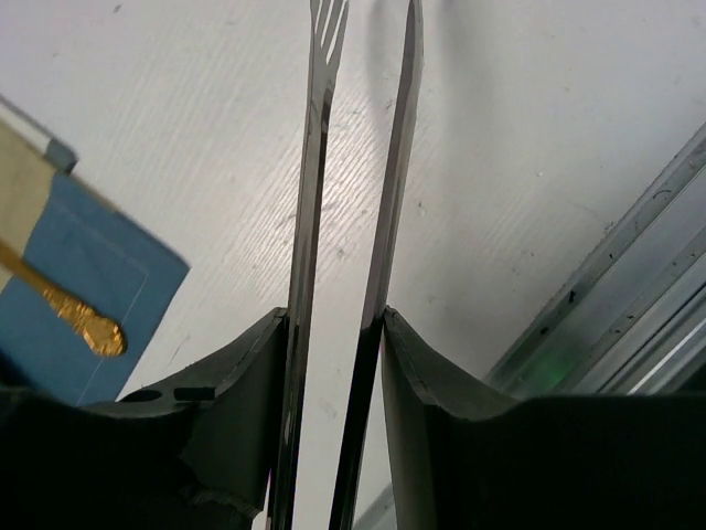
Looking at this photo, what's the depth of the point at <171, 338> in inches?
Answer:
10.9 inches
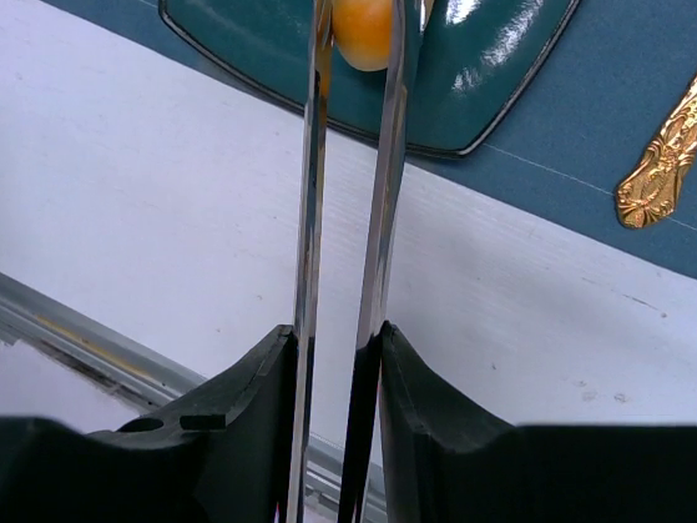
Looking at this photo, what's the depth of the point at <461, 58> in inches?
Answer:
8.4 inches
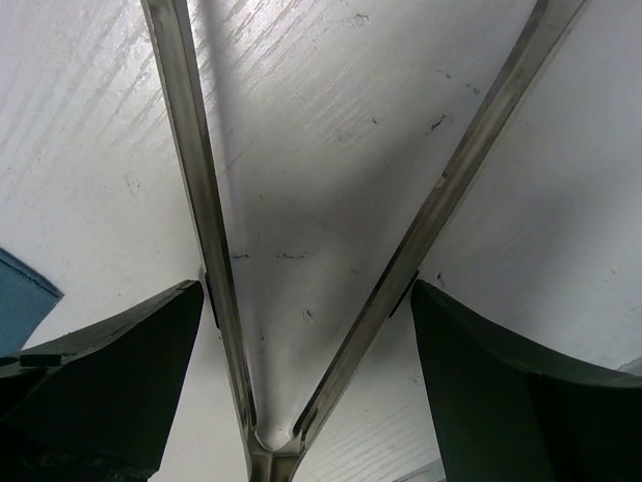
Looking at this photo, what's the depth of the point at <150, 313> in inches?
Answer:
4.3 inches
